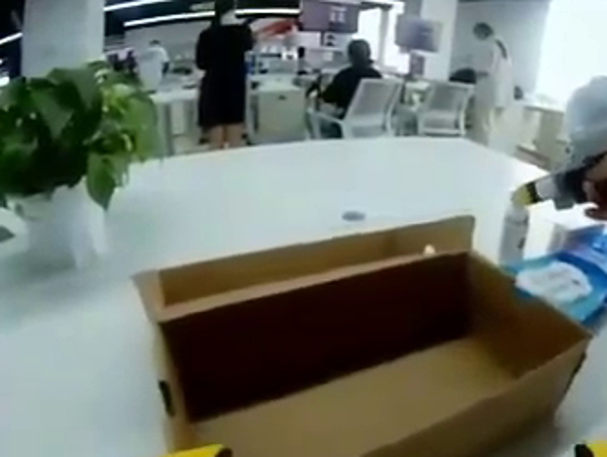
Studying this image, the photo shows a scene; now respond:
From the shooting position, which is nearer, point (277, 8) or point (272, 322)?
point (272, 322)

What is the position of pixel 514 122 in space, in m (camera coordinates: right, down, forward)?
(2.217, -1.242, 3.681)

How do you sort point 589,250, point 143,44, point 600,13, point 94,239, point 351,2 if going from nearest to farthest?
1. point 589,250
2. point 94,239
3. point 351,2
4. point 600,13
5. point 143,44

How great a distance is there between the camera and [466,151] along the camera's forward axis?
1.126m

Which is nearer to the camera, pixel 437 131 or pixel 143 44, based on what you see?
pixel 437 131

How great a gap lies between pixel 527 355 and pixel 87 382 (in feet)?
1.384

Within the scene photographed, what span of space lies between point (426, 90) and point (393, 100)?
53.5 cm

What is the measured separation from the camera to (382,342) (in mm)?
343

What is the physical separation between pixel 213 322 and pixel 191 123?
355.8cm

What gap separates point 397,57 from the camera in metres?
3.785

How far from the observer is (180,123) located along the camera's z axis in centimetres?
347.8

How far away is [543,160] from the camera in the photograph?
13.207 ft

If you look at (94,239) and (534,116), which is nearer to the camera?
(94,239)

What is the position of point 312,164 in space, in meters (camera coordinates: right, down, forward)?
(0.019, -0.156, 0.943)

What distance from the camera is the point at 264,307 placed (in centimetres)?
29.4

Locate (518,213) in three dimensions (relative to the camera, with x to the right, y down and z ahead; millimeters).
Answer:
(260, -24, 424)

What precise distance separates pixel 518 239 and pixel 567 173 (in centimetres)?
14.4

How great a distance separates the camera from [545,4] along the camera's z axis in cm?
420.4

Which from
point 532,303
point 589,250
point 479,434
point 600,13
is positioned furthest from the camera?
point 600,13

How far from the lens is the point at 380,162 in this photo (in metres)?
0.961

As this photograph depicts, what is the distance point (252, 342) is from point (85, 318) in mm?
263

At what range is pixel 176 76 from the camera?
5.370m

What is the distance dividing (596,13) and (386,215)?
5467 millimetres
